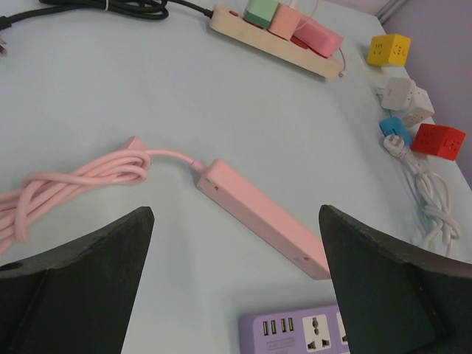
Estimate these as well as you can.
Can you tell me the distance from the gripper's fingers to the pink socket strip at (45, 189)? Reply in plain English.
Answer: The Euclidean distance from the gripper fingertips to the pink socket strip at (45, 189) is 190 mm.
